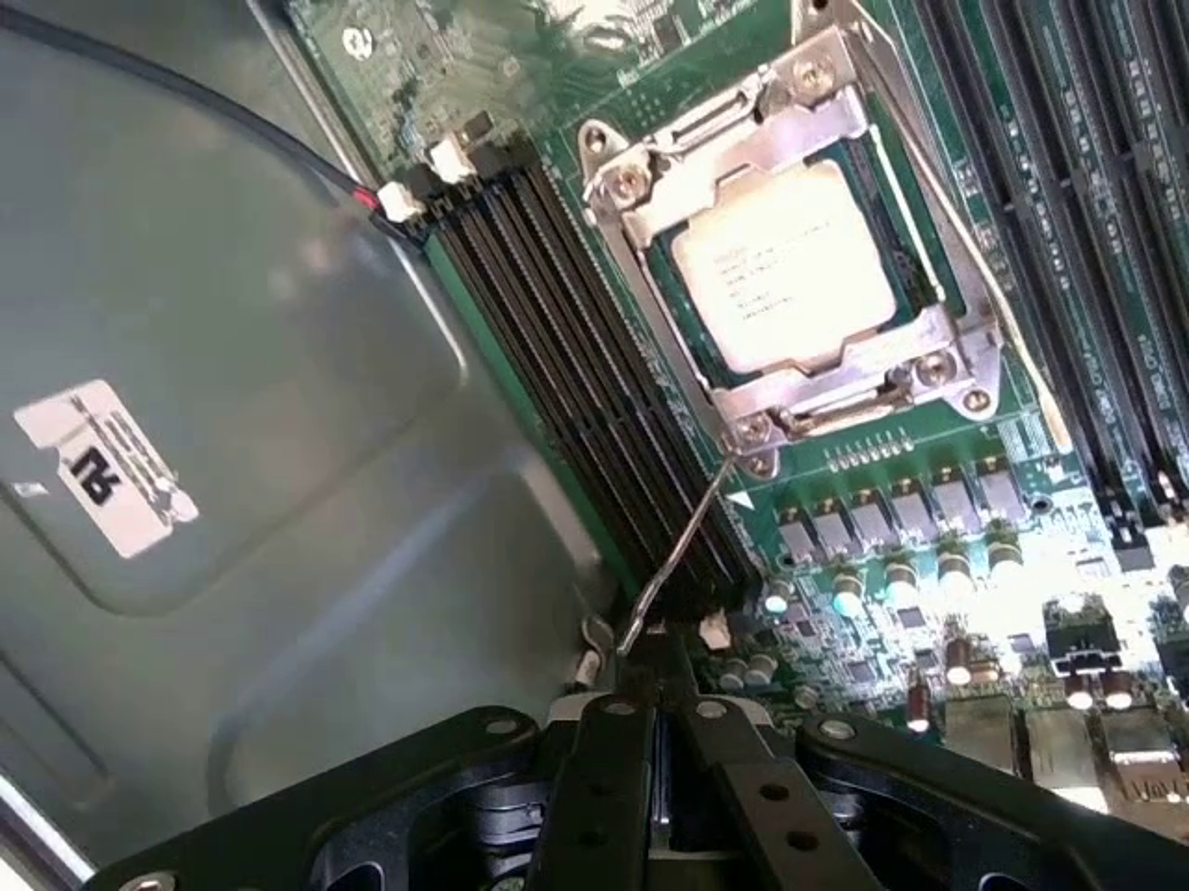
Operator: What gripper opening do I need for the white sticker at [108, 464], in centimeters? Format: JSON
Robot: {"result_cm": 1.6}
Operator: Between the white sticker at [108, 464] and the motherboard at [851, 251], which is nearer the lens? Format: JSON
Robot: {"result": "white sticker"}
